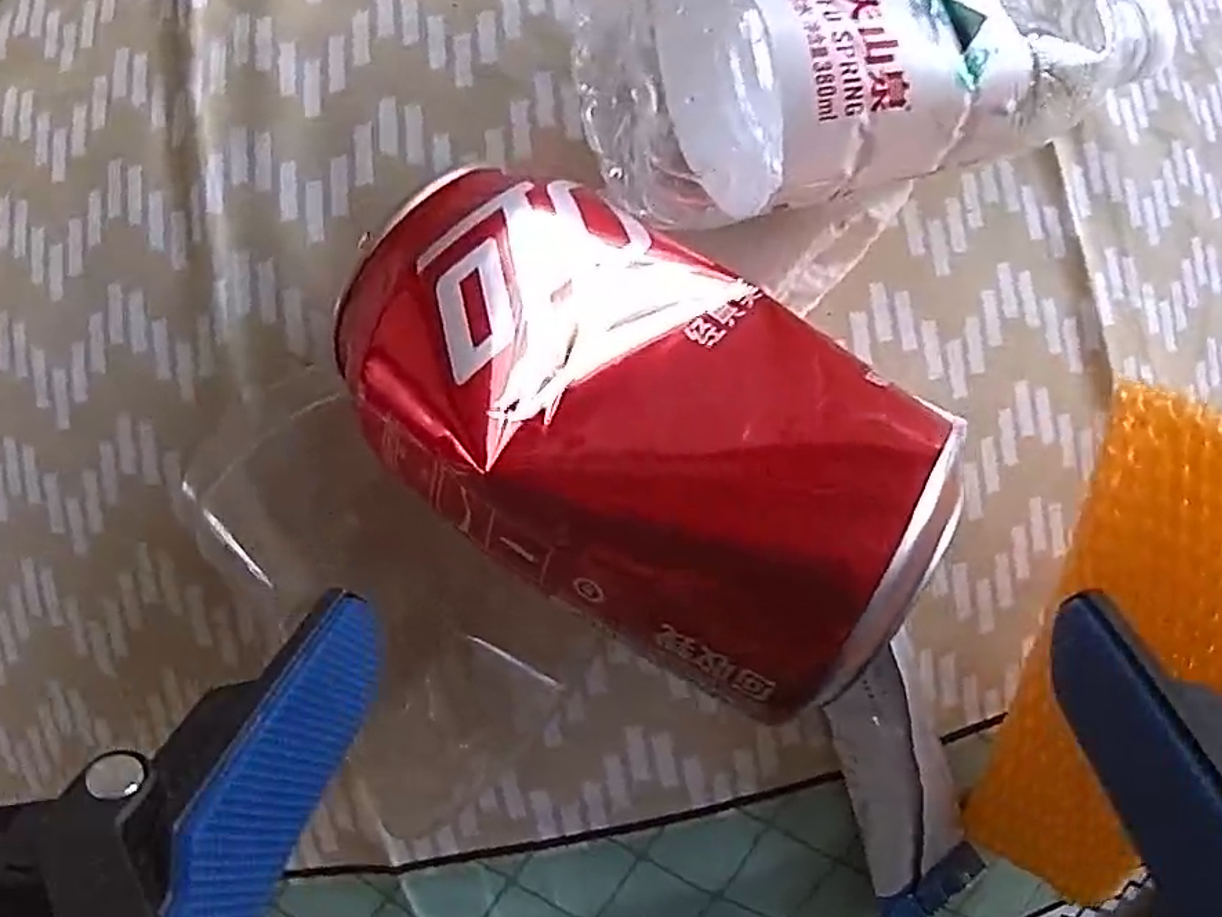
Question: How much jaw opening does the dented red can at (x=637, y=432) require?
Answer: Approx. 6.6 centimeters

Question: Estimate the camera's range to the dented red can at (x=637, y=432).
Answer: Approx. 13.2 centimeters

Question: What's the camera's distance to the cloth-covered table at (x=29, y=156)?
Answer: Approx. 18.1 centimeters

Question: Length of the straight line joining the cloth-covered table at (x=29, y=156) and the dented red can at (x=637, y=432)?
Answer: Approx. 20.5 centimeters

